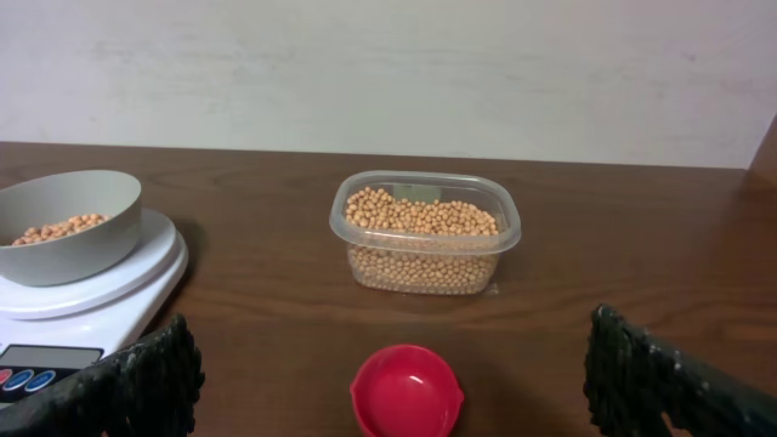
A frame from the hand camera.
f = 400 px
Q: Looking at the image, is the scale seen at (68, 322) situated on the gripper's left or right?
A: left
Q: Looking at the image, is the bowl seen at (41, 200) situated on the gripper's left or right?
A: left
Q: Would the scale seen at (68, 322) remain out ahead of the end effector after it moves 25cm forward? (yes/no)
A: no
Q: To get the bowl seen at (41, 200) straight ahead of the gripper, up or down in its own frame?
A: down
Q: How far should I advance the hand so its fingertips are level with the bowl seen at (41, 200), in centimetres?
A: 24.1
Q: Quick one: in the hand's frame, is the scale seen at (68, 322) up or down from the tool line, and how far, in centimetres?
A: down by 11.7
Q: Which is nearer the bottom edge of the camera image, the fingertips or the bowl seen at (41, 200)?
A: the fingertips
